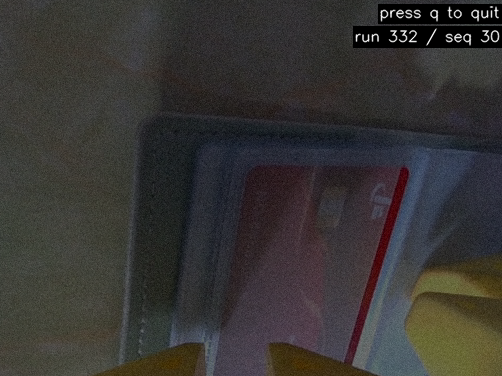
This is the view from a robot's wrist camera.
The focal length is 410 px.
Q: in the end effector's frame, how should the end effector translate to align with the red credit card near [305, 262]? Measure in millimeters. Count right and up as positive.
[18, 8]
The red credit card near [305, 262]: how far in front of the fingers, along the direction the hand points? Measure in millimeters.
19
